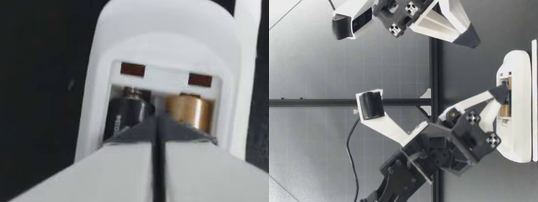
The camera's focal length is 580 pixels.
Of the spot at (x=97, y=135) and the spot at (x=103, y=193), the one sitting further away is the spot at (x=97, y=135).
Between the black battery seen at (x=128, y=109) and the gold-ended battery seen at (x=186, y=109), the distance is 15 millimeters.
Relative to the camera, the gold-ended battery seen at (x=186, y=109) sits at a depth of 145 millimeters.
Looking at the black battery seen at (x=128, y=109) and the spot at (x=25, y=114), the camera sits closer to the black battery seen at (x=128, y=109).
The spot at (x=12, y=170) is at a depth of 187 millimeters.
